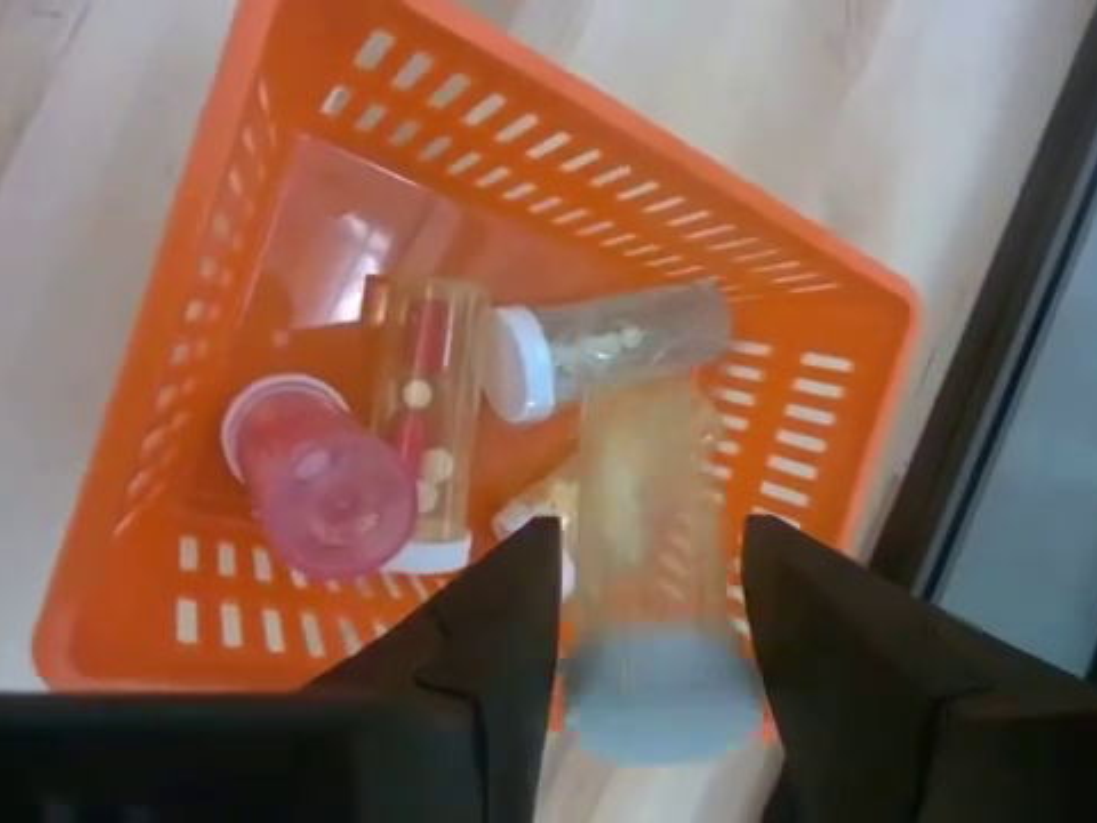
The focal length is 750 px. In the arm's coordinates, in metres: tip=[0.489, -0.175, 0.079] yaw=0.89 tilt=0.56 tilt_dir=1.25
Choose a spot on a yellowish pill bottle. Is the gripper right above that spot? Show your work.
Yellowish pill bottle: pixel (641, 515)
Spot straight below the gripper: (640, 533)
Error right in the picture: about 0.000 m
Error up in the picture: about 0.003 m
Picture right, in the arm's axes = (cos(yaw), sin(yaw)) = (cos(0.89), sin(0.89)) = (0.629, 0.777)
Picture up, in the arm's axes = (-sin(yaw), cos(yaw)) = (-0.777, 0.629)
Move = error right * picture right + error up * picture up = 0.000 * (0.629, 0.777) + 0.003 * (-0.777, 0.629) = (-0.002, 0.002) m
New position = tip + move = (0.489, -0.175) + (-0.002, 0.002) = (0.487, -0.173) m
Length of the move = sqrt((-0.002)^2 + 0.002^2) = 0.003 m
Lined up (within 0.02 m)? 0.003 < 0.02, so yes
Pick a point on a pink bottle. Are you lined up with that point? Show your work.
Pink bottle: pixel (318, 485)
Spot straight below the gripper: (640, 533)
Error right in the picture: about -0.041 m
Error up in the picture: about 0.006 m
Picture right, in the arm's axes = (cos(yaw), sin(yaw)) = (cos(0.89), sin(0.89)) = (0.629, 0.777)
Picture up, in the arm's axes = (-sin(yaw), cos(yaw)) = (-0.777, 0.629)
Move = error right * picture right + error up * picture up = -0.041 * (0.629, 0.777) + 0.006 * (-0.777, 0.629) = (-0.030, -0.028) m
New position = tip + move = (0.489, -0.175) + (-0.030, -0.028) = (0.459, -0.203) m
Length of the move = sqrt((-0.030)^2 + (-0.028)^2) = 0.041 m
Lined up (within 0.02 m)? 0.041 >= 0.02, so no
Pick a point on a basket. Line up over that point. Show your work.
Basket: pixel (810, 344)
Spot straight below the gripper: (640, 533)
Error right in the picture: about 0.081 m
Error up in the picture: about 0.022 m
Picture right, in the arm's axes = (cos(yaw), sin(yaw)) = (cos(0.89), sin(0.89)) = (0.629, 0.777)
Picture up, in the arm's axes = (-sin(yaw), cos(yaw)) = (-0.777, 0.629)
Move = error right * picture right + error up * picture up = 0.081 * (0.629, 0.777) + 0.022 * (-0.777, 0.629) = (0.034, 0.077) m
New position = tip + move = (0.489, -0.175) + (0.034, 0.077) = (0.523, -0.098) m
Length of the move = sqrt(0.034^2 + 0.077^2) = 0.084 m
Already lined up (within 0.02 m)? 0.084 >= 0.02, so no
